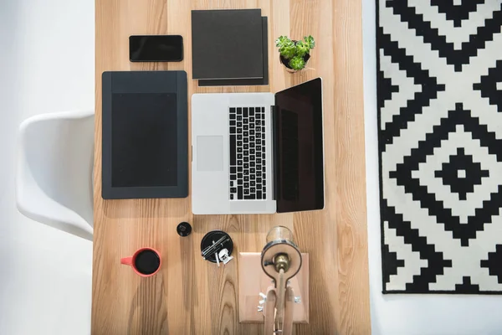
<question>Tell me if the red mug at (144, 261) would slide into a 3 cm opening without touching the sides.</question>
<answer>no</answer>
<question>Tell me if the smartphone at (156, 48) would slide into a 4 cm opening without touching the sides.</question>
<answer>no</answer>
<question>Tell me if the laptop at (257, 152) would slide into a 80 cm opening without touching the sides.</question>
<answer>yes</answer>
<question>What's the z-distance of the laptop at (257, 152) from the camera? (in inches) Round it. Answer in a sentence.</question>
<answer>The range from the camera to the laptop at (257, 152) is 58 in.</answer>
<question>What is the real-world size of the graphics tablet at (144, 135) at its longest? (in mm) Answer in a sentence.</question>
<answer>Physically, the graphics tablet at (144, 135) is about 371 mm in length.</answer>
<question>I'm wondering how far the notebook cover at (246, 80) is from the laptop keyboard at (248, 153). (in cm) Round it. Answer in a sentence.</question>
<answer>The direct distance between the laptop keyboard at (248, 153) and the notebook cover at (246, 80) works out to 22 cm.</answer>
